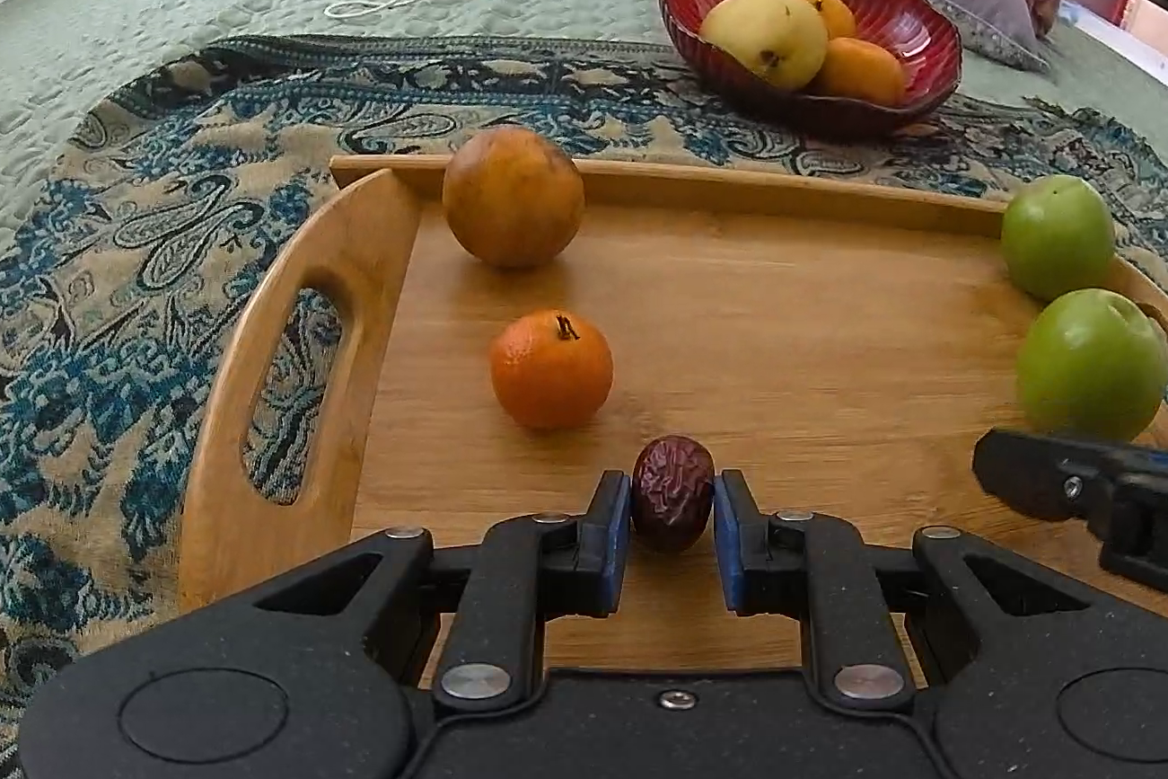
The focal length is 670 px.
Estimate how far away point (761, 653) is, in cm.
15.1
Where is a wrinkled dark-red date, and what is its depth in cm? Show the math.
Position in the image: (671, 491)
Edges: (672, 435), (672, 552)
Size in the image = 552 − 435 = 117 px
Physical size ≈ 2.7 cm
Depth = focal length × physical size ÷ size in the image = 670 × 2.7 ÷ 117 = 15.5 cm
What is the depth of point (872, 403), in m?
0.219
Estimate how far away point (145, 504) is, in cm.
14.3
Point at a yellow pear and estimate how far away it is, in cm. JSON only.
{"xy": [764, 37], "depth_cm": 36.3}
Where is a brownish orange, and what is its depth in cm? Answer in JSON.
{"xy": [512, 197], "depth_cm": 21.3}
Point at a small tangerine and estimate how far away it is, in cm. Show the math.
Position in the image: (550, 370)
Edges: (489, 373), (613, 367)
Size in the image = √((613 − 489)² + (373 − 367)²) = 124 px
Physical size ≈ 3.4 cm
Depth = focal length × physical size ÷ size in the image = 670 × 3.4 ÷ 124 = 18.4 cm
